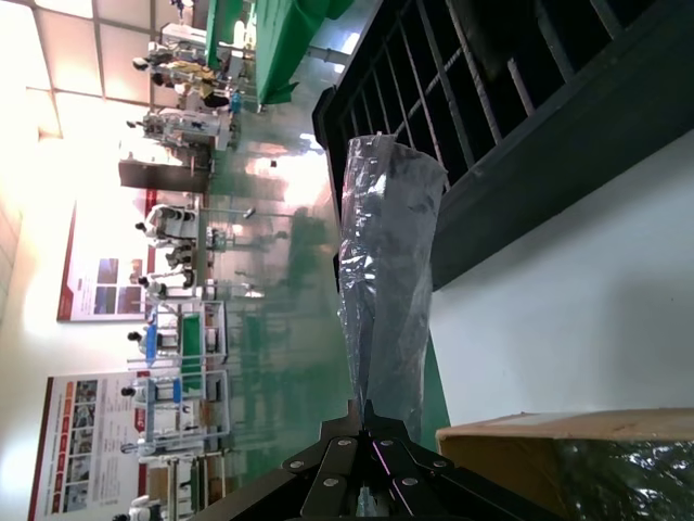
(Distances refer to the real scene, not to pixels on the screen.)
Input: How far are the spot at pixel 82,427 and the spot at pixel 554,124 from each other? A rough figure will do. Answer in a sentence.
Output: In the real scene, the spot at pixel 82,427 and the spot at pixel 554,124 are separated by 746cm, point to point.
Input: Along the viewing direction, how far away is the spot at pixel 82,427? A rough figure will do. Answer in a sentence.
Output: The spot at pixel 82,427 has a depth from the camera of 611cm.
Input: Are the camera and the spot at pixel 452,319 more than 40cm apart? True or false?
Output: true
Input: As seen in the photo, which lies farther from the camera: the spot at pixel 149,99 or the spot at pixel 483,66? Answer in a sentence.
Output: Out of the spot at pixel 149,99 and the spot at pixel 483,66, the one further from the camera is the spot at pixel 149,99.
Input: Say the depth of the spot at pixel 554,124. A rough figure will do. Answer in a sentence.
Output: The spot at pixel 554,124 sits 31cm from the camera.
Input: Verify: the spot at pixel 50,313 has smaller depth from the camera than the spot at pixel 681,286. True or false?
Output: false
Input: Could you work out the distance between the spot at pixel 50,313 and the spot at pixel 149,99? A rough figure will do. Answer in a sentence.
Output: Going straight from the spot at pixel 50,313 to the spot at pixel 149,99 covers 366cm.
